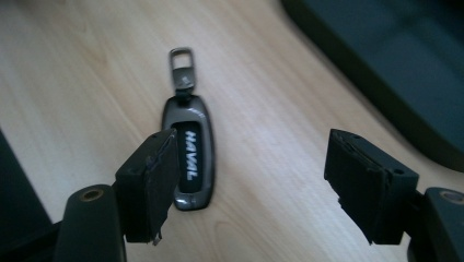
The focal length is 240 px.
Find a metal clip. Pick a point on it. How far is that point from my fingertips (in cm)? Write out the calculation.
Where the fingertips would meet: at (250, 144), depth ≈ 11.2 cm
Metal clip: at (183, 73), depth ≈ 20.6 cm
Forward = object depth - fingertip depth = 20.6 - 11.2 = 9.4 cm
Right of the fingertips ≈ -5.1 cm
Down from the fingertips ≈ -5.6 cm
Straight-line distance = sqrt(forward^2 + right^2 + down^2) = sqrt(9.4^2 + (-5.1)^2 + (-5.6)^2) = 12.1 cm
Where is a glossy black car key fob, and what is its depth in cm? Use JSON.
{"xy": [186, 117], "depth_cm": 18.3}
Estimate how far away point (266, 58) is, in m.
0.220
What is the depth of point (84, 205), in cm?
6.0
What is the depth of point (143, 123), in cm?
20.1
